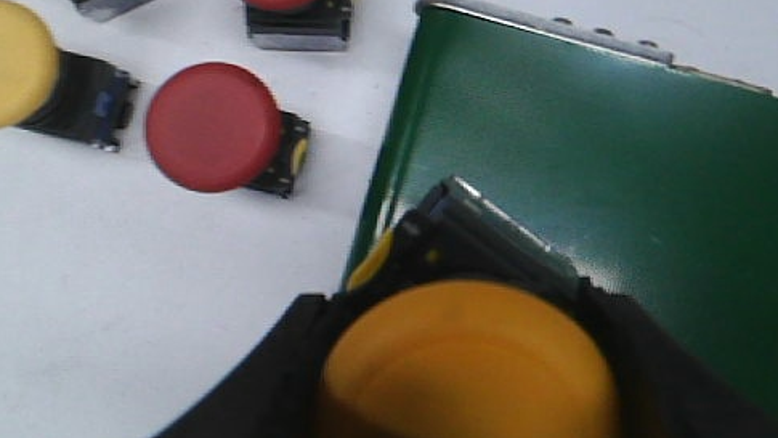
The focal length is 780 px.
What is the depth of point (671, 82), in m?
0.241
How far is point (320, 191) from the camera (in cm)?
30.0
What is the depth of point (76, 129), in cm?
26.3
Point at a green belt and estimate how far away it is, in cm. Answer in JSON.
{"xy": [713, 235], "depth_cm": 23.8}
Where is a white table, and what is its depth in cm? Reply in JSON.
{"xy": [105, 299], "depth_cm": 29.1}
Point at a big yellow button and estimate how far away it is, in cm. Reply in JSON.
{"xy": [469, 424], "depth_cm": 9.4}
